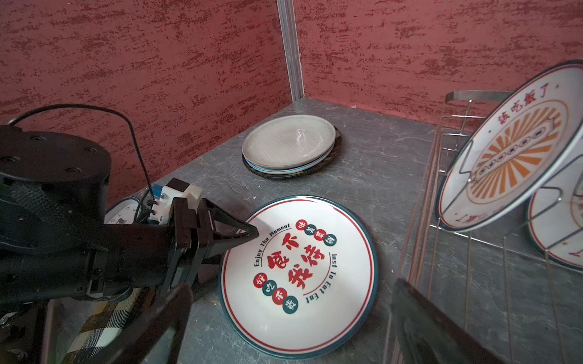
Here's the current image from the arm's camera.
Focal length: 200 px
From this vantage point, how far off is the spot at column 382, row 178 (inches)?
14.6 in

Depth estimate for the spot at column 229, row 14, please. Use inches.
21.0 in

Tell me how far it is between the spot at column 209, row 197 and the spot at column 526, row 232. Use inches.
19.2 in

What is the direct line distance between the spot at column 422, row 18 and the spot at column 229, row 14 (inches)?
17.7 in

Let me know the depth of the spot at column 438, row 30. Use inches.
15.6 in

